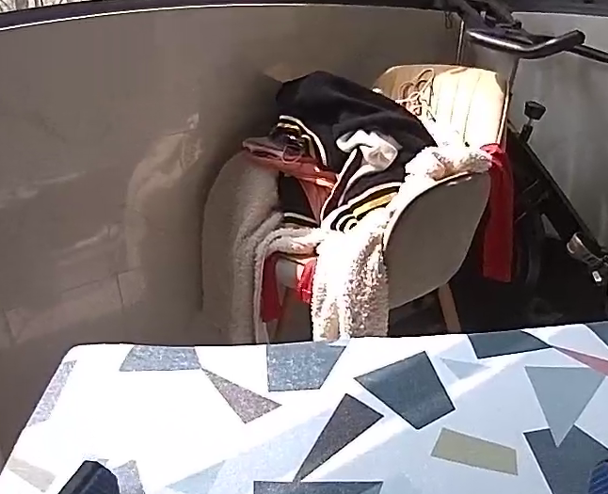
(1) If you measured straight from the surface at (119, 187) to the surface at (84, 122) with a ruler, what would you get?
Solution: 0.17 m
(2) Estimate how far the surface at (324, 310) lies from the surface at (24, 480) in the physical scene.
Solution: 0.67 m
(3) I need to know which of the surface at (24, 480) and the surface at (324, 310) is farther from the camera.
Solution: the surface at (324, 310)
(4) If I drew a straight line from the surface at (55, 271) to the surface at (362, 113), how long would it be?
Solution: 0.79 m
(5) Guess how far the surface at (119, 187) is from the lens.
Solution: 1.29 m
